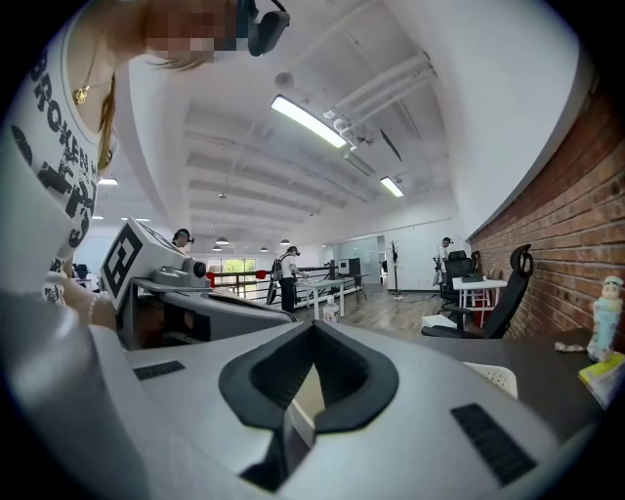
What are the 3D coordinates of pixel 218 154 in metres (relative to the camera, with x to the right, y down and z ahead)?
(-2.183, -2.133, 2.647)

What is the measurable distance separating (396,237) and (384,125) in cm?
355.0

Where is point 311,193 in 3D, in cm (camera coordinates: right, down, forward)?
(-13.2, -190.3, 489.8)

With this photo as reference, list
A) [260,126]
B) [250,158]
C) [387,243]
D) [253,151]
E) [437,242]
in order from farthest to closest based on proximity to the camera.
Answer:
[387,243]
[437,242]
[250,158]
[253,151]
[260,126]

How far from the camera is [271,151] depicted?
269.9cm

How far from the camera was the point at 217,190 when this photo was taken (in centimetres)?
391.4

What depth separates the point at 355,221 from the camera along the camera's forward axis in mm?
5690

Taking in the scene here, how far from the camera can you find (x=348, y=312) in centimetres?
312.8

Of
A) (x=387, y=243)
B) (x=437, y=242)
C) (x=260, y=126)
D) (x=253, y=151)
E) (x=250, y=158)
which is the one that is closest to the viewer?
(x=260, y=126)

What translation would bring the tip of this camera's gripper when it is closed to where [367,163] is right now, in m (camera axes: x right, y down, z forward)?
(0.957, -1.592, 2.249)

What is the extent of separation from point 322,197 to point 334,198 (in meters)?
0.601

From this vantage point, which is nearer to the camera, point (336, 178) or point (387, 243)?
point (336, 178)

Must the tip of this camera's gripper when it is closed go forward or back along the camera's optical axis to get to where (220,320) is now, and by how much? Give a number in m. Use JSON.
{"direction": "back", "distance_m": 0.022}

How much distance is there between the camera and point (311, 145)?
8.605ft

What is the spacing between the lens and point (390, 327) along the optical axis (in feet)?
6.953

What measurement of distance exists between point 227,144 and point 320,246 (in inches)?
185.70

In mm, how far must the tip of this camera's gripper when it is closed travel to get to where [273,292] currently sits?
3482

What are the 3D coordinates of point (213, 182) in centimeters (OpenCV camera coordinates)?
(-308.4, -203.5, 374.1)

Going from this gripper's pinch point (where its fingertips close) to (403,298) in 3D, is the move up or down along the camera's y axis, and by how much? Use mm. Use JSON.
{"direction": "down", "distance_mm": 1324}

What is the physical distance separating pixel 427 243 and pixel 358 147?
11.805 ft

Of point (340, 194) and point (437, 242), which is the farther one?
point (340, 194)

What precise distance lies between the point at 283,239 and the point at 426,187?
5.531m

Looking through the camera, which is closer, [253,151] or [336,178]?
[253,151]

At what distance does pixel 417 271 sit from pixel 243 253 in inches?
256.30

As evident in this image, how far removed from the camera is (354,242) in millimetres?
5671

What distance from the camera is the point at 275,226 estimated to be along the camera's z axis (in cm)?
631.5

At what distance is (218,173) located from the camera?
3.318 metres
